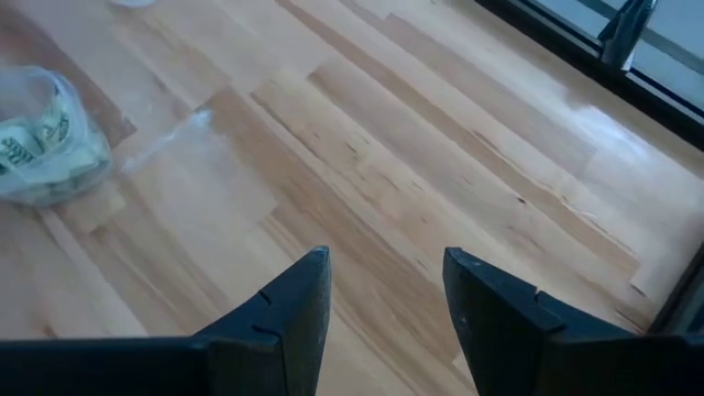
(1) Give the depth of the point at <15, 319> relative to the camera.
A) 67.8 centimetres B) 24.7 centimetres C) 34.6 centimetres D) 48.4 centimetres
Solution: B
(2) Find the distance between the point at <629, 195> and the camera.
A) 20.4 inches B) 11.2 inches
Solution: B
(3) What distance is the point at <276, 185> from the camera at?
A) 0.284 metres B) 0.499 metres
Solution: A
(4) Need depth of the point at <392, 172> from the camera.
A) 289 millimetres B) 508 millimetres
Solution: A
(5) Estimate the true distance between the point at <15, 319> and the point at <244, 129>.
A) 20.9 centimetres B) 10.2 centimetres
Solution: A
